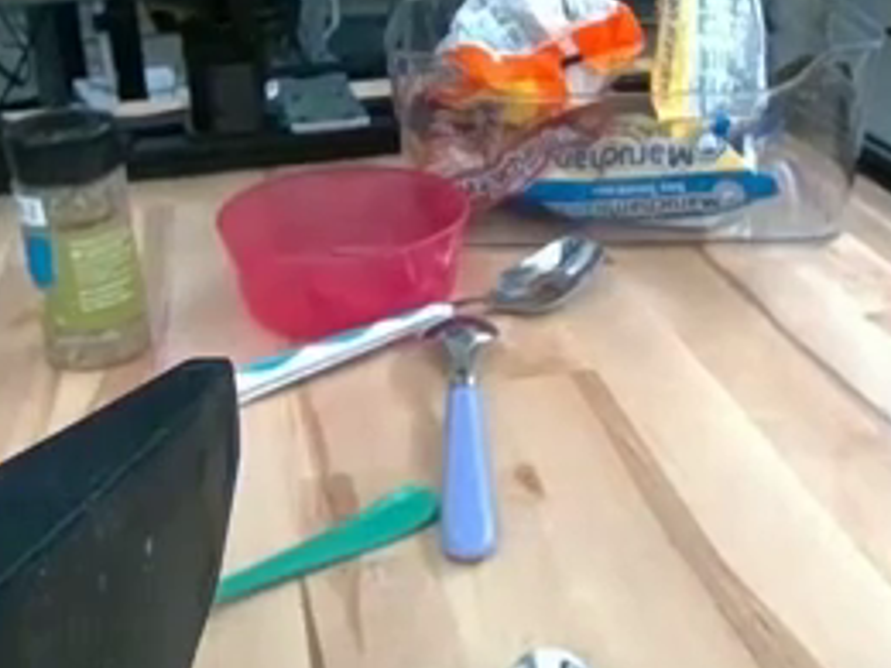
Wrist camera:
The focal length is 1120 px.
> Someone named the side of the striped teal-and-white handle that the black-lidded spice jar is on and got it wrong. Which side did they name, left or right?
Right
> If a tool sweeps the striped teal-and-white handle rightward in the camera image, does the striped teal-and-white handle get closer to the black-lidded spice jar?
No
> With image rows numbered from the top starting at zero, is the row number of the black-lidded spice jar larger than that of the striped teal-and-white handle?
No
> If the screen darkens row by row starting at the top, which of the striped teal-and-white handle or the black-lidded spice jar goes dark first?
The black-lidded spice jar
